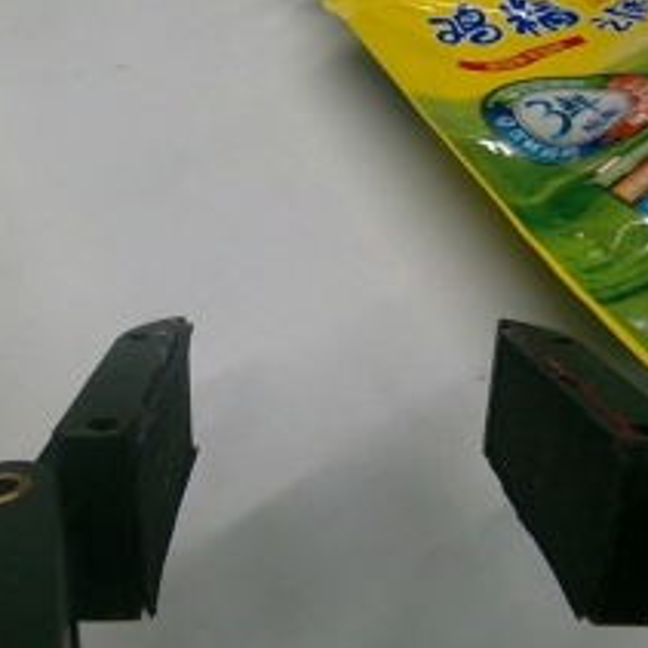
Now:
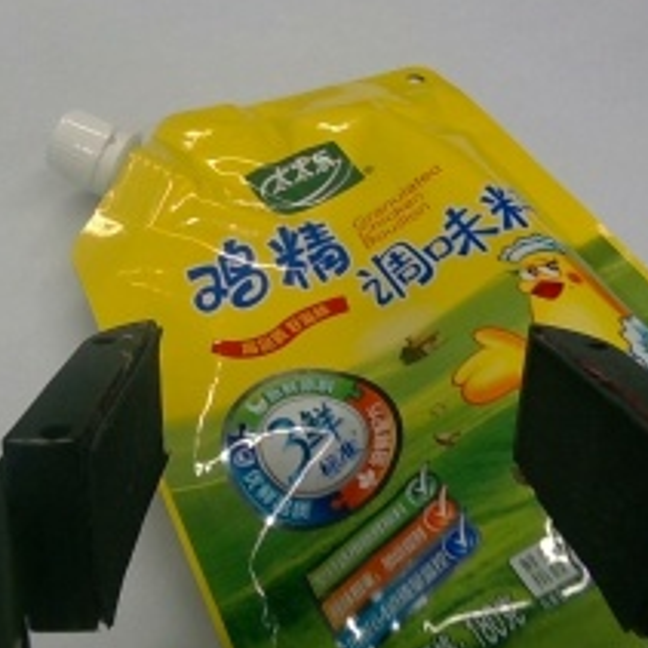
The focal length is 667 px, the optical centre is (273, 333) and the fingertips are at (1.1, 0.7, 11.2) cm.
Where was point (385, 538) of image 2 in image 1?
out of view
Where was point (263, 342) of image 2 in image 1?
[506, 63]
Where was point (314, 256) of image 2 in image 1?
[543, 17]
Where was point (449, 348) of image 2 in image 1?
out of view
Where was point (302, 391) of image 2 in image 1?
[552, 87]
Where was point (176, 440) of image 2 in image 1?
[436, 114]
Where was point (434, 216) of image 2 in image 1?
out of view
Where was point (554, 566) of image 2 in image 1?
out of view
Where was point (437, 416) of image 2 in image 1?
out of view
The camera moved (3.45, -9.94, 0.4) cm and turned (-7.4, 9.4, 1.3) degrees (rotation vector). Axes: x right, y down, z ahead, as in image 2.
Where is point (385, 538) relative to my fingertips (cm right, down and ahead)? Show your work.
Same point in image 1: out of view, so can't triangulate
Depth by eye ≈ 13.3 cm
Right of the camera = (x - centre x) * depth / focal length = (385 - 273) * 13.3 / 667 = 2.2 cm
Down from the camera = (y - centre y) * depth / focal length = (538 - 333) * 13.3 / 667 = 4.1 cm
Offset = (right, down, depth) - fingertips = (2.2, 4.1, 13.3) - (1.1, 0.7, 11.2) = (1.1, 3.4, 2.1) cm
Would closing now pinch that exact spot? no
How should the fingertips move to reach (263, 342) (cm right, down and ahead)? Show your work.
Same point in image 1: (506, 63)
Lens distortion: small
Without the rotation = (506, 63) rotated by (7.4, -9.4, -1.3) degrees = (392, -33)
Shift in y = -33 - 342 = -375 px
Pixels from centre = -33 - 333 = -366 px
Depth = (focal length * move down - pixels from centre * move ahead) / shift = (667 * (-9.94) - (-366) * 0.4) / (-375) = (-6629.98 - (-146.4)) / (-375) = -6483.58 / (-375) = 17.3 cm
Right of the camera = (x - centre x) * depth / focal length = (263 - 273) * 17.3 / 667 = -0.3 cm
Down from the camera = (y - centre y) * depth / focal length = (342 - 333) * 17.3 / 667 = 0.2 cm
Offset = (right, down, depth) - fingertips = (-0.3, 0.2, 17.3) - (1.1, 0.7, 11.2) = (-1.4, -0.5, 6.1) cm
Would closing now pinch that exact spot? no
